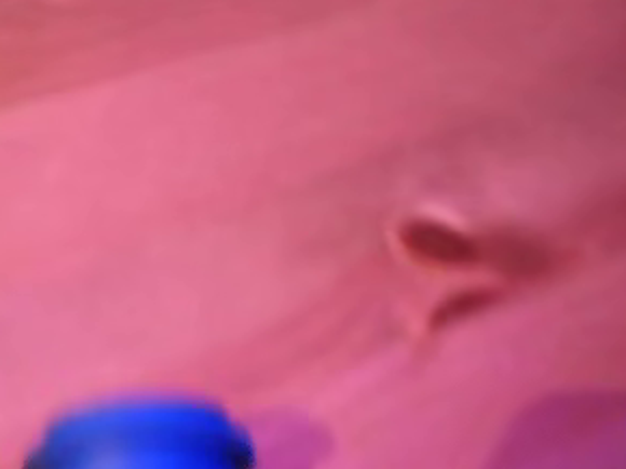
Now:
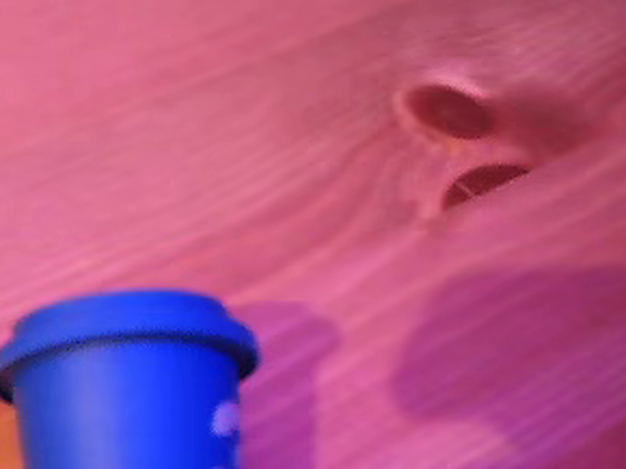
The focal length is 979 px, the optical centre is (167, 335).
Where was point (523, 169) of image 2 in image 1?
[500, 294]
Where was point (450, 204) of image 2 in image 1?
[434, 323]
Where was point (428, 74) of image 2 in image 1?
[417, 209]
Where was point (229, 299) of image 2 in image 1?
[236, 403]
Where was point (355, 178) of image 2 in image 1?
[350, 300]
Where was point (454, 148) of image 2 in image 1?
[438, 273]
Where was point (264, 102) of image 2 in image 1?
[271, 232]
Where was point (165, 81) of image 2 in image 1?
[184, 212]
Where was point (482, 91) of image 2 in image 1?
[465, 224]
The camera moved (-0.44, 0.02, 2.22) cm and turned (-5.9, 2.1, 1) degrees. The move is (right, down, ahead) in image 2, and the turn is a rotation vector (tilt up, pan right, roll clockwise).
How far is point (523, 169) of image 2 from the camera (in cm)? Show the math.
In image 1: (500, 294)
Lens distortion: small
Corrected for the turn = (500, 294) rotated by (5.9, -2.1, -1) degrees = (462, 188)
Disparity in x = 462 − 523 = -61 px
Pixels from centre = 462 − 167 = 295 px
Depth = (focal length × move right − pixels from centre × move ahead) / disparity = (979 × (-0.44) − 295 × 2.22) / (-61) = (-430.76 − 654.9) / (-61) = -1085.66 / (-61) = 17.8 cm
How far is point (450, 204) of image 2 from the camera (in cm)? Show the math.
In image 1: (434, 323)
Lens distortion: small
Corrected for the turn = (434, 323) rotated by (5.9, -2.1, -1) degrees = (396, 218)
Disparity in x = 396 − 450 = -54 px
Pixels from centre = 396 − 167 = 229 px
Depth = (focal length × move right − pixels from centre × move ahead) / disparity = (979 × (-0.44) − 229 × 2.22) / (-54) = (-430.76 − 508.38) / (-54) = -939.14 / (-54) = 17.4 cm
